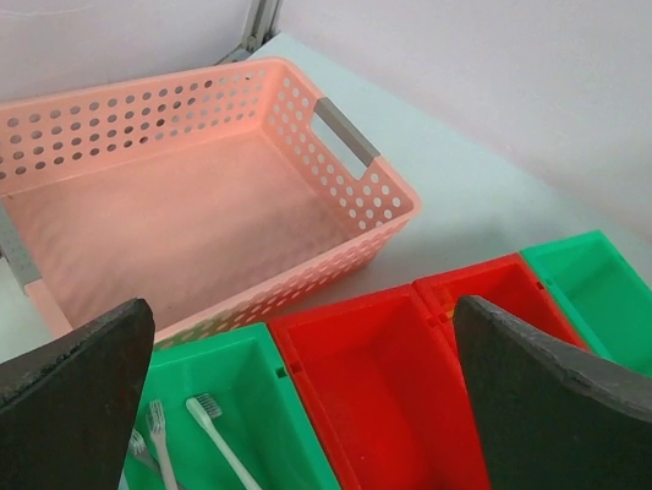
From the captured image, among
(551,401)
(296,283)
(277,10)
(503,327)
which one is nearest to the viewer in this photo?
(551,401)

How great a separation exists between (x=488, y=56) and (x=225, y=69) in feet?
1.11

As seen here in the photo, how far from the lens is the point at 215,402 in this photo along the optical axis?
35.8 centimetres

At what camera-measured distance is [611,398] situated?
79 millimetres

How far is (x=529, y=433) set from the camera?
0.10 metres

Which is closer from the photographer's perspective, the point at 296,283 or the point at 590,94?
the point at 296,283

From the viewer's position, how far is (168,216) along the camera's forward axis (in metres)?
0.44

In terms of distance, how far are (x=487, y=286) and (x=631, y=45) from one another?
0.34 meters

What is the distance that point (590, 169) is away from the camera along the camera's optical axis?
2.195ft

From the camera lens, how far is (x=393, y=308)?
1.268 feet

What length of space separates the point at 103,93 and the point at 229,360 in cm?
22.7

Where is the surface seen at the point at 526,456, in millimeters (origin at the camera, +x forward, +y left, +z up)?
(103, -39, -41)

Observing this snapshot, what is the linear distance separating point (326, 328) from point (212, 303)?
0.337 feet

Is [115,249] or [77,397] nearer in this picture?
[77,397]

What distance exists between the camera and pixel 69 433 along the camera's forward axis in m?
0.10

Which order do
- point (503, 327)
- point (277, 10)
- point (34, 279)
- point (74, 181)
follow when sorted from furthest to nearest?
point (277, 10) > point (74, 181) > point (34, 279) > point (503, 327)

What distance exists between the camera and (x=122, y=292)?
0.39 meters

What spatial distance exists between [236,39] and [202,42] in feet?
0.31

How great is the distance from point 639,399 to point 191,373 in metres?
0.27

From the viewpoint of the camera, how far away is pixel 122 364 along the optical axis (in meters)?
0.12

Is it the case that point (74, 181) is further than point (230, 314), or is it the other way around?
point (74, 181)

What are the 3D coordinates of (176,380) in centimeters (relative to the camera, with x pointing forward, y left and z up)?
(31.3, 9.0, -8.1)

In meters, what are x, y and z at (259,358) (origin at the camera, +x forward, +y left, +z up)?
(0.316, 0.040, -0.068)
